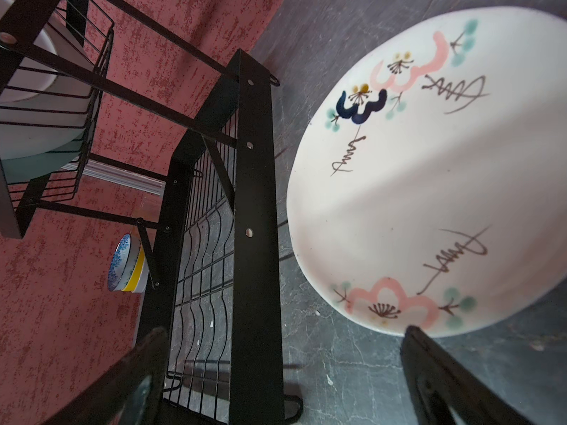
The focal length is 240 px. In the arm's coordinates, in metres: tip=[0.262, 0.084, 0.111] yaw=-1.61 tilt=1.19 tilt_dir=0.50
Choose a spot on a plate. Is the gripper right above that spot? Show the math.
Plate: pixel (459, 176)
Going straight down, the gripper lands at: (382, 338)
Error right in the image: about 0.057 m
Error up in the image: about 0.079 m
Image right, in the arm's axes = (cos(yaw), sin(yaw)) = (cos(-1.61), sin(-1.61)) = (-0.039, -0.999)
Image up, in the arm's axes = (-sin(yaw), cos(yaw)) = (0.999, -0.039)
Move = error right * image right + error up * image up = 0.057 * (-0.039, -0.999) + 0.079 * (0.999, -0.039) = (0.077, -0.060) m
New position = tip + move = (0.262, 0.084) + (0.077, -0.060) = (0.339, 0.024) m
Length of the move = sqrt(0.077^2 + (-0.060)^2) = 0.098 m
Lined up (within 0.02 m)? 0.098 >= 0.02, so no
